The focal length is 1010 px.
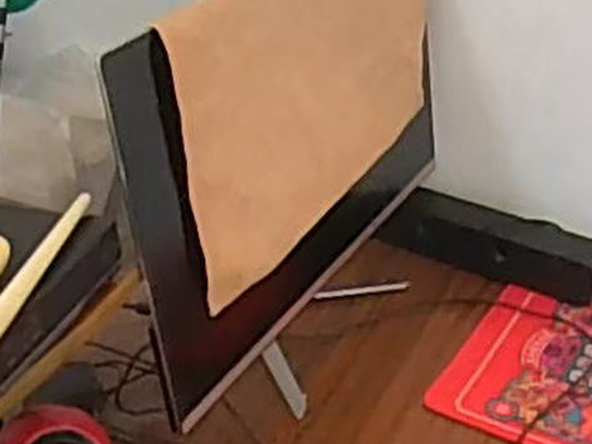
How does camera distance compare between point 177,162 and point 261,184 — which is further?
point 261,184

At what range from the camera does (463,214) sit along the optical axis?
46.85 inches

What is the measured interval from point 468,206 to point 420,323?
0.565ft

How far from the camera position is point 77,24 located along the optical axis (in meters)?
1.323

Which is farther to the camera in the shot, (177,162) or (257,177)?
(257,177)

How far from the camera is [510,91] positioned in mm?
1160

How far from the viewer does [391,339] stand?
1.076 m

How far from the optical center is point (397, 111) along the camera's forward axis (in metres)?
1.115

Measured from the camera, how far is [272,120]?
895 mm

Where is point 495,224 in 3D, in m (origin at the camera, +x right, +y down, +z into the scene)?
(0.230, 0.003, 1.174)

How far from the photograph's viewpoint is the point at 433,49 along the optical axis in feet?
3.850

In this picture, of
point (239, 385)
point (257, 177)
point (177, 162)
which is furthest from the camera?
point (239, 385)

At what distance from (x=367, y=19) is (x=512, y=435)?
437 mm

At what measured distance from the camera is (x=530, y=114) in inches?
45.72

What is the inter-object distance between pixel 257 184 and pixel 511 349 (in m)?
0.351

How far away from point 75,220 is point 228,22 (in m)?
0.213

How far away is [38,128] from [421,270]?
19.46 inches

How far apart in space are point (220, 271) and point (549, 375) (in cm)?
38.5

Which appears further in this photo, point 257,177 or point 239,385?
point 239,385

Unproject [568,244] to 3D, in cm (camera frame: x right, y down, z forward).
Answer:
(30.3, 2.6, 112.9)

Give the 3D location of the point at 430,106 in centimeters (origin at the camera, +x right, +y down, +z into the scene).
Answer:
(16.0, -13.6, 120.9)

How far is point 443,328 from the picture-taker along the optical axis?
1.093m

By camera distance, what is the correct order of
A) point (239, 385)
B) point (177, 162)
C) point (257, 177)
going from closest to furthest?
point (177, 162) < point (257, 177) < point (239, 385)
